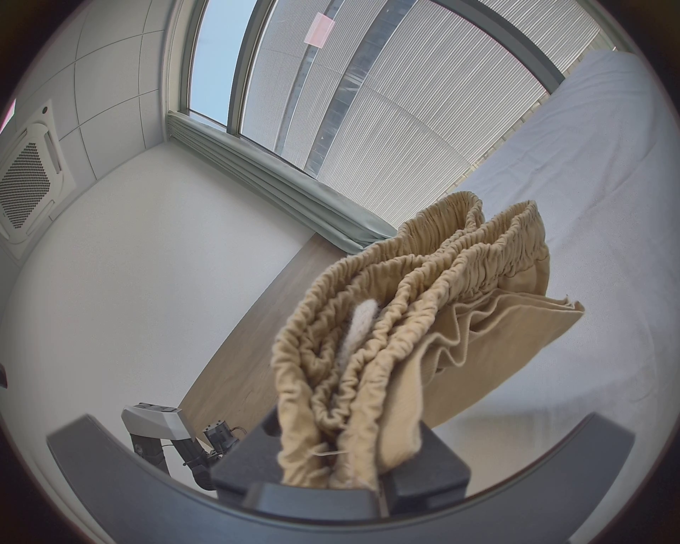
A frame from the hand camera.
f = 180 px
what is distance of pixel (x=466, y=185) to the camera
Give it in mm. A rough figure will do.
703 mm.
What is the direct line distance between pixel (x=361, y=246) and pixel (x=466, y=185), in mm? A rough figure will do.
715 mm.
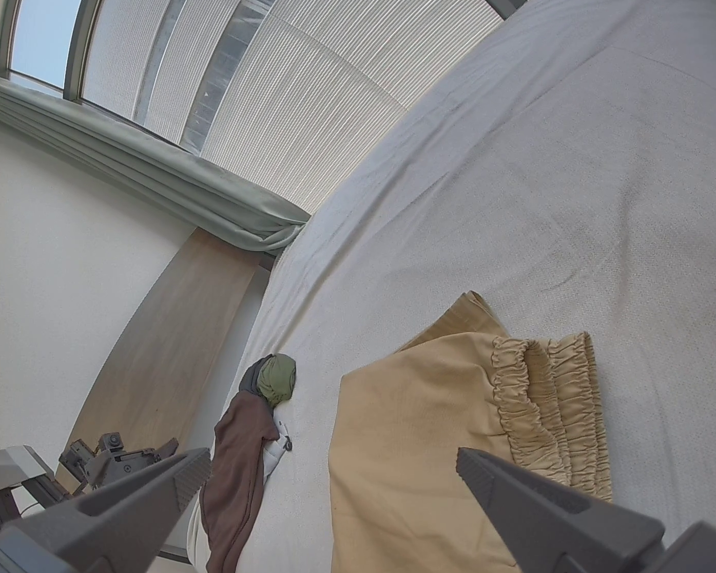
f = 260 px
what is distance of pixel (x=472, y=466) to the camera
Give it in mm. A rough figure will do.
75 mm.
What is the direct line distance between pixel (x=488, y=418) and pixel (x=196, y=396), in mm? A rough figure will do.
1024 mm.
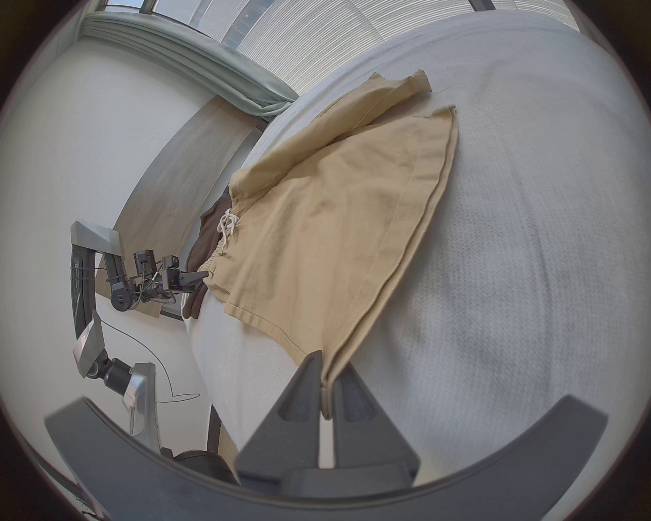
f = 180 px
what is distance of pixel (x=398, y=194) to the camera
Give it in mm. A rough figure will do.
107 mm.
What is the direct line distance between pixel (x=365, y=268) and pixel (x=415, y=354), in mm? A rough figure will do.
57 mm.
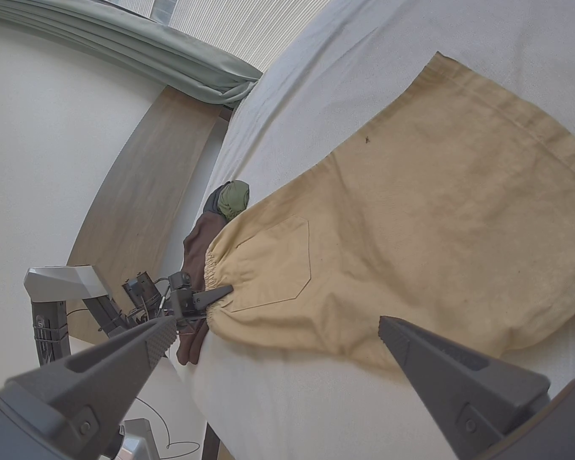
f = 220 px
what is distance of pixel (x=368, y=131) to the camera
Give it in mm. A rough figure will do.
246 mm.
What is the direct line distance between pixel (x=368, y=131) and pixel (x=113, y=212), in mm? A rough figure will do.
1056 mm.
